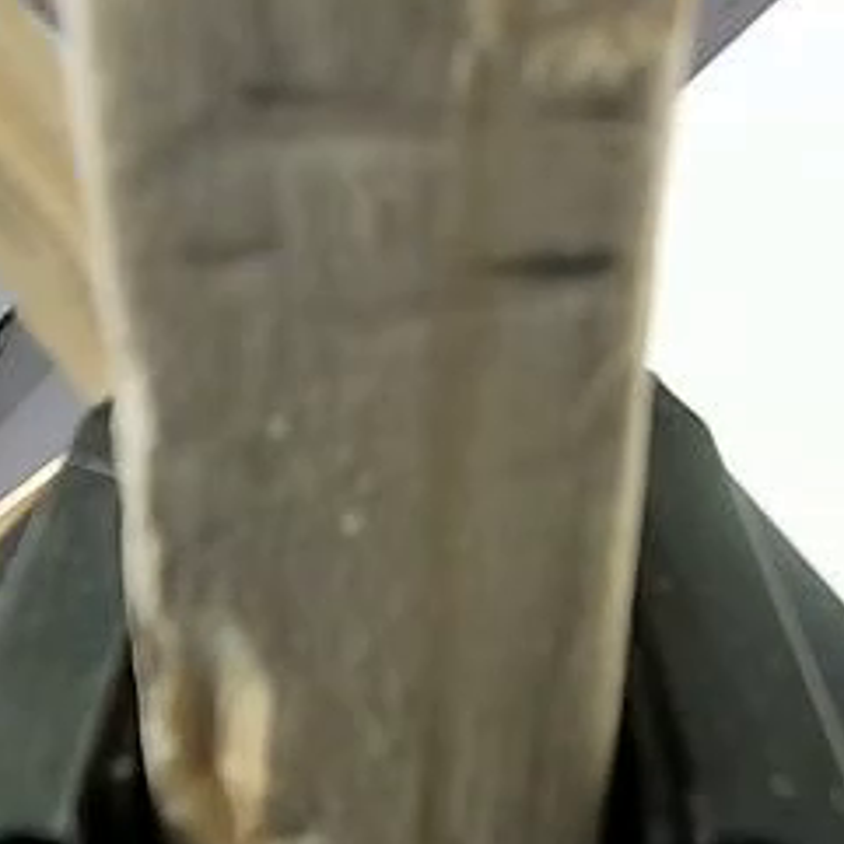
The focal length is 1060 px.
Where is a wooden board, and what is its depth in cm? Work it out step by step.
Pixel: (376, 78)
Edge pixels: (120, 464), (639, 464)
Size in the image = 639 - 120 = 519 px
Actual size ≈ 2.8 cm
Distance from the camera = focal length × actual size / size in the image = 1060 × 2.8 / 519 = 5.7 cm
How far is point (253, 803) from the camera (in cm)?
5.8
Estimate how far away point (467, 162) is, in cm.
5.5
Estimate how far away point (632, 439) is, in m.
0.058
